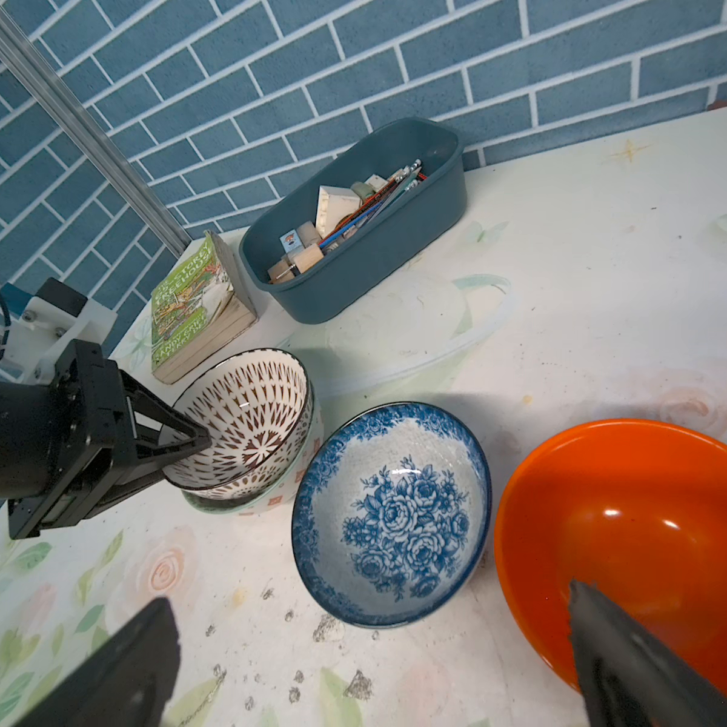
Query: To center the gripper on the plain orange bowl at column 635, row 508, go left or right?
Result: Hmm, right.
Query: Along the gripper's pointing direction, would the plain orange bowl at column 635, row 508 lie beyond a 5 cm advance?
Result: yes
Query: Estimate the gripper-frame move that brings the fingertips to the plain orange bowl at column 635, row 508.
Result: The gripper should go 13.4 cm to the right, 5.8 cm down and 9.4 cm forward.
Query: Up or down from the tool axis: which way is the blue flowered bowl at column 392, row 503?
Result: Move the gripper down.
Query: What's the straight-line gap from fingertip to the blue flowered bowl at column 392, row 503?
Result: My estimate: 17.9 cm.
